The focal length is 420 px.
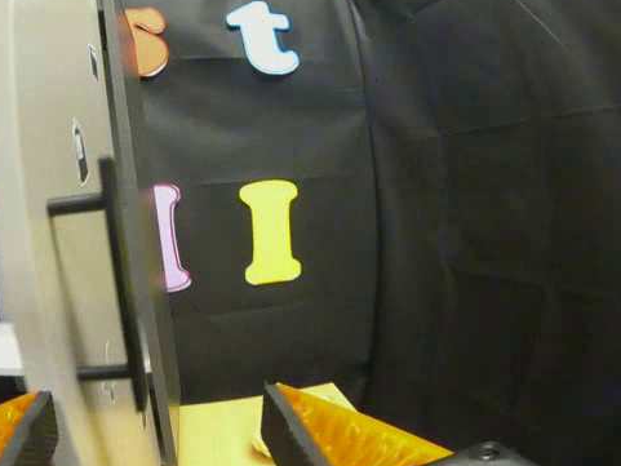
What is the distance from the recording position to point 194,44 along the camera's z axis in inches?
36.16

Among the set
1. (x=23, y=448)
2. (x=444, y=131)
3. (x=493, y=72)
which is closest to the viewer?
(x=23, y=448)

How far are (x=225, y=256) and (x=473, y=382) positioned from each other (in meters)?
0.684

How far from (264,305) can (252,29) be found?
80.6 centimetres

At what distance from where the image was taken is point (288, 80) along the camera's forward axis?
1.015 m

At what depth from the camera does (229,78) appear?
954 mm

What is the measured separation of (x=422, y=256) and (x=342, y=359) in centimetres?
37.9

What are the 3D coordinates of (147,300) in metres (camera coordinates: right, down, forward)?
(-0.171, 0.085, 0.418)

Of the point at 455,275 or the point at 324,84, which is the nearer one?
the point at 455,275

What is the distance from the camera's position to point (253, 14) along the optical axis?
3.208 feet

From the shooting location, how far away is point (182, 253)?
92.4 centimetres

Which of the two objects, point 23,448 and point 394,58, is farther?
point 394,58

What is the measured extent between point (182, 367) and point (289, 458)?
0.924 m

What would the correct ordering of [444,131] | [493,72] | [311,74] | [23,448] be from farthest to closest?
1. [311,74]
2. [444,131]
3. [493,72]
4. [23,448]

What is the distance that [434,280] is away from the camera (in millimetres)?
970

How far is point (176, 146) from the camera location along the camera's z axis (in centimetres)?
90.7

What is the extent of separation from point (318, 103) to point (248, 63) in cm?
21.4

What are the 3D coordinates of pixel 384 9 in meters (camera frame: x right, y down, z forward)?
(0.261, -0.663, 0.987)

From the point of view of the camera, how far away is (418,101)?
0.960 meters

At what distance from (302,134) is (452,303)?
588 mm

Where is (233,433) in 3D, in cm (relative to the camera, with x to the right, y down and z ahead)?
(-11.1, 42.7, 69.6)

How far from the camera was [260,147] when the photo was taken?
98.7 centimetres

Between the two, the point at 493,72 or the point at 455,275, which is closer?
the point at 493,72
